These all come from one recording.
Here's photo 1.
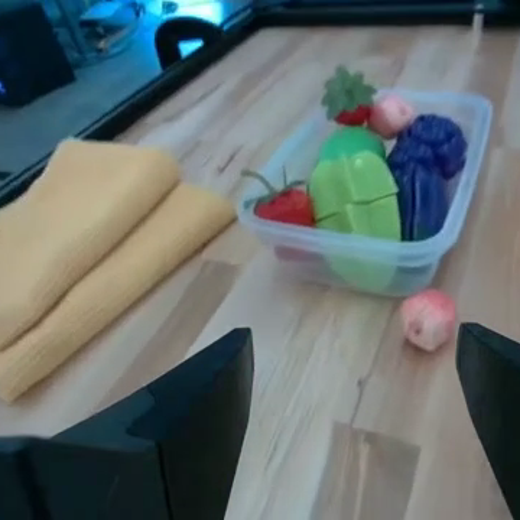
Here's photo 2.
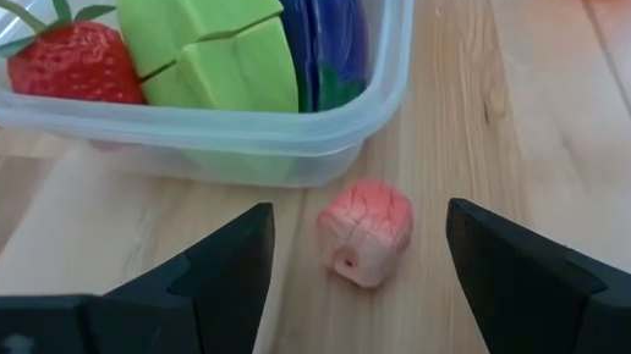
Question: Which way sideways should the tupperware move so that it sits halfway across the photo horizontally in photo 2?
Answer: Right

